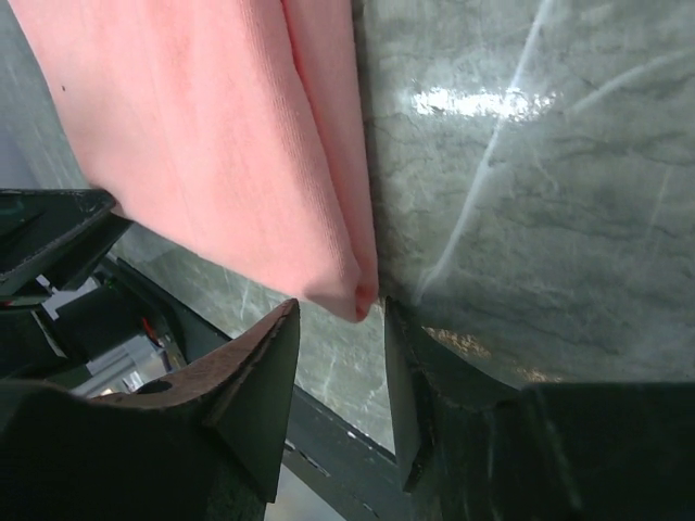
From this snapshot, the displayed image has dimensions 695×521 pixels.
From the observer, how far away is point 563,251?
9.6 cm

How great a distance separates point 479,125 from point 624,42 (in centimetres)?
3.1

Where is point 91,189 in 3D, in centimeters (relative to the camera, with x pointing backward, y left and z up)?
(-26.1, 16.3, 4.2)

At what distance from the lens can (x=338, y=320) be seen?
182 mm

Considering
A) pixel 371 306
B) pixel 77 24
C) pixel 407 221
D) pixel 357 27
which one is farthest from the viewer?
pixel 77 24

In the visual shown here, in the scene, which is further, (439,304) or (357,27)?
(439,304)

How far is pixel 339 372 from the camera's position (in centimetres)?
20.7

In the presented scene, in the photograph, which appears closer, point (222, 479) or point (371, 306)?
point (222, 479)

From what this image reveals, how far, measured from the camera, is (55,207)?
0.255 metres

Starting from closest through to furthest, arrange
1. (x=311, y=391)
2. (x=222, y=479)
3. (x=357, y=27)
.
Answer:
1. (x=222, y=479)
2. (x=357, y=27)
3. (x=311, y=391)

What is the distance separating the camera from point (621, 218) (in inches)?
3.32

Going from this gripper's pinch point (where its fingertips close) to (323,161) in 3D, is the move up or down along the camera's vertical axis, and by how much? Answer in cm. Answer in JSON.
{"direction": "up", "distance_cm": 4.5}

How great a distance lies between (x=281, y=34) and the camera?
3.95 inches

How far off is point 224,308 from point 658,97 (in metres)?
0.256

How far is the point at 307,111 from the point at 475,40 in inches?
1.72

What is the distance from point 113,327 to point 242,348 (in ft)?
1.209

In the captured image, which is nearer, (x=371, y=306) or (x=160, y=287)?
(x=371, y=306)

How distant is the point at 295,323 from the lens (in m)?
0.146

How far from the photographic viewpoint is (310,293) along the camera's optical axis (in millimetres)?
148

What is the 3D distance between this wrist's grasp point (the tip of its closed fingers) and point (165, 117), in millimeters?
101

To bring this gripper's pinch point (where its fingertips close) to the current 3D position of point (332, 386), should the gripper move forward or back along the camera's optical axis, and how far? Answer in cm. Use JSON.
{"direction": "forward", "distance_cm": 7.1}

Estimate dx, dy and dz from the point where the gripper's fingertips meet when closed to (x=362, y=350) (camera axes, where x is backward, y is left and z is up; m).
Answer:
(-0.031, -0.008, -0.020)

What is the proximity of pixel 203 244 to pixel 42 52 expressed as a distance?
5.62 inches

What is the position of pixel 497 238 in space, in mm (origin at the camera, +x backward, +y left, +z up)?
(-107, -35, 5)

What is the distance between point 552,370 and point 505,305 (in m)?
0.022

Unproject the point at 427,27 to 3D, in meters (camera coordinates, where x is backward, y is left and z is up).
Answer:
(-0.093, -0.016, 0.050)

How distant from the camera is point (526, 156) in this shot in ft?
0.301
